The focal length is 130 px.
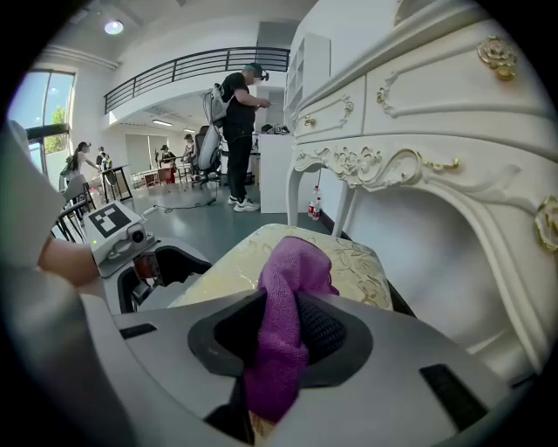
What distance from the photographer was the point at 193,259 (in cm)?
17.7

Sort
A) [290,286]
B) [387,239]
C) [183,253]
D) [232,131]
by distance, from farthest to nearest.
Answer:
[232,131], [387,239], [183,253], [290,286]

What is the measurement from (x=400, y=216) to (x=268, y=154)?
42.72 inches

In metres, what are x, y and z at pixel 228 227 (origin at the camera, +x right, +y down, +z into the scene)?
(-0.453, 0.034, 1.110)

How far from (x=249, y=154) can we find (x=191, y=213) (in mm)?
931

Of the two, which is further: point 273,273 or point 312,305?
point 273,273

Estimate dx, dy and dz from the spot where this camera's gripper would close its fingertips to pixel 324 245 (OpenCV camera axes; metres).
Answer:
(0.082, -0.016, 0.105)

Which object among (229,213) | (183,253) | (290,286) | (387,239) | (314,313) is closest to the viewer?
(314,313)

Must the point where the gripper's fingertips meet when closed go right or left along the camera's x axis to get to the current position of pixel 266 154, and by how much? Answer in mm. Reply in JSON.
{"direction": "left", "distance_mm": 118}

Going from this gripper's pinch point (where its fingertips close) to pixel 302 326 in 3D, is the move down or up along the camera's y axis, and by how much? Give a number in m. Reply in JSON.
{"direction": "down", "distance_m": 0.028}

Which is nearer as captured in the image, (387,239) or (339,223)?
(387,239)

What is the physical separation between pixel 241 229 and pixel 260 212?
0.356 m

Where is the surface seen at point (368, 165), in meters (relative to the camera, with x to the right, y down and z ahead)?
(0.132, -0.087, 0.166)

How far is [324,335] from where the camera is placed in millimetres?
65

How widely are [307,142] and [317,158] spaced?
90mm

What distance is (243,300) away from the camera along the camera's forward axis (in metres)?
0.079

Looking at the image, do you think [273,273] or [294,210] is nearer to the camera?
[273,273]

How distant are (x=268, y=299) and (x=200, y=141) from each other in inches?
107.44

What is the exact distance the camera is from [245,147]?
44.73 inches

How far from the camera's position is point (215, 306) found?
0.067m

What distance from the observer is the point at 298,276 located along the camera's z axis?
0.348 feet

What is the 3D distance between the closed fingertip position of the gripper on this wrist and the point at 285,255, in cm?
2.9

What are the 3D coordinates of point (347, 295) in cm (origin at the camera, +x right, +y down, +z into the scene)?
(7.6, 8.2, 12.8)

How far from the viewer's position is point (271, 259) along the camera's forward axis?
0.118m

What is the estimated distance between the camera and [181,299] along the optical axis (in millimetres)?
115

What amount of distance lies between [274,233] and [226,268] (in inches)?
4.31

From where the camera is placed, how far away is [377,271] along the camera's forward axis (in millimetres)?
163
